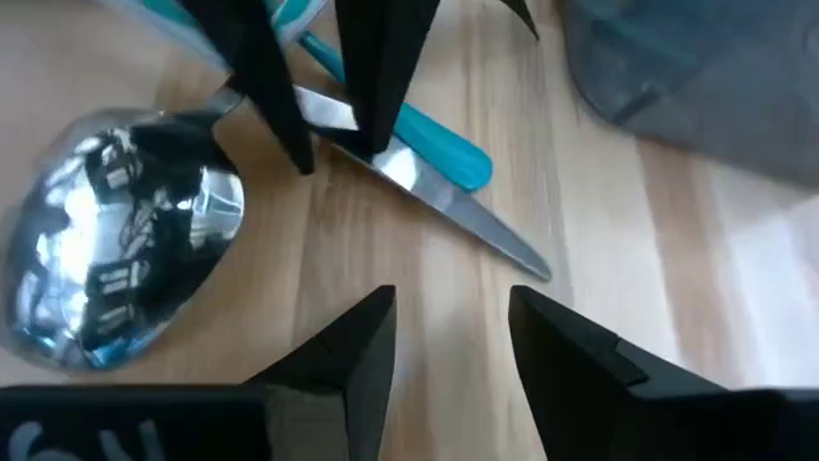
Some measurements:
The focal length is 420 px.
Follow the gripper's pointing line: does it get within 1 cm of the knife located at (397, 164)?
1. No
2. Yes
1. No
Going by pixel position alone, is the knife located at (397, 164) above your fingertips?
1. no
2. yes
2. yes
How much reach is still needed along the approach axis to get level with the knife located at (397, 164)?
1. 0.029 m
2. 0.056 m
1. 0.029 m
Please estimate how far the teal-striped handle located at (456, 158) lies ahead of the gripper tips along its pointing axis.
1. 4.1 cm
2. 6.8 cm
1. 4.1 cm
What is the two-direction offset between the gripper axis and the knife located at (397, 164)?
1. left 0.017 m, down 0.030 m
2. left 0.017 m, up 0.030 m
2. left 0.017 m, up 0.030 m
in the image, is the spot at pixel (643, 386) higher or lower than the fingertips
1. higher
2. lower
2. lower
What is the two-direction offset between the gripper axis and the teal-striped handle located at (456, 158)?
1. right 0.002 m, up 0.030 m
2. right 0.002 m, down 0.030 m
1. right 0.002 m, up 0.030 m
